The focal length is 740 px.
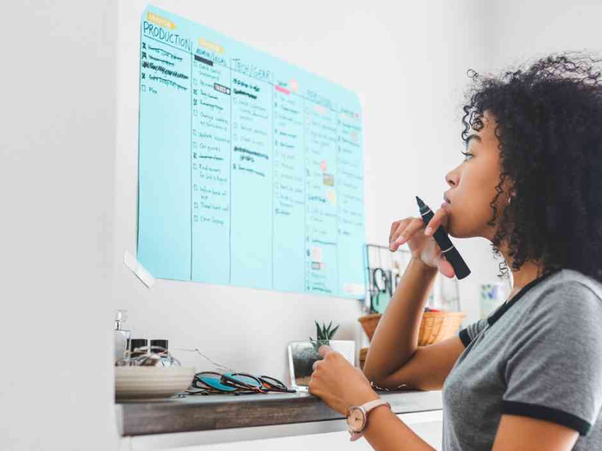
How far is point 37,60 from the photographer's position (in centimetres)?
84

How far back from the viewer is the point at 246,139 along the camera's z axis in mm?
1789

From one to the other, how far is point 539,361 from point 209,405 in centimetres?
43

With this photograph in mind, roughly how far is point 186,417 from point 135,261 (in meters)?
0.54

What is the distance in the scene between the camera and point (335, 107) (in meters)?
2.06

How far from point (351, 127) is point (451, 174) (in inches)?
34.2

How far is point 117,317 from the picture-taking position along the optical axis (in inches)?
52.2

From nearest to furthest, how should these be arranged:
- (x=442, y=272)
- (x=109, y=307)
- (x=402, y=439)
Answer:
(x=109, y=307), (x=402, y=439), (x=442, y=272)

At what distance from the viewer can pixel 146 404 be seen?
0.93 metres

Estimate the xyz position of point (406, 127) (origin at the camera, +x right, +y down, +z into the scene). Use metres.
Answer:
(0.33, -0.31, 2.30)

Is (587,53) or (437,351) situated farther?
(587,53)

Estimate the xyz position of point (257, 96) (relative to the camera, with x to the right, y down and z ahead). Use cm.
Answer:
(-11, -32, 184)

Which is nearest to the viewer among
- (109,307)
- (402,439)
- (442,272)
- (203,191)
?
(109,307)

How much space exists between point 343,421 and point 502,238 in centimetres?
40

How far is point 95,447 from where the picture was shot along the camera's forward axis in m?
0.83

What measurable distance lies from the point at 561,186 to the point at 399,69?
131cm

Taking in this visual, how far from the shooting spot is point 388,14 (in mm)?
2277

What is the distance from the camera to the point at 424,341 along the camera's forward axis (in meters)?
1.77

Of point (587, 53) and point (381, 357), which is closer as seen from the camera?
point (381, 357)

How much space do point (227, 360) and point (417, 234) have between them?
544mm

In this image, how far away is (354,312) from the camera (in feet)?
6.68

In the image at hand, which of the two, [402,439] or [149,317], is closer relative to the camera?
[402,439]

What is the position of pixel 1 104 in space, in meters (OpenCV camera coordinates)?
(-0.32, -0.13, 0.82)
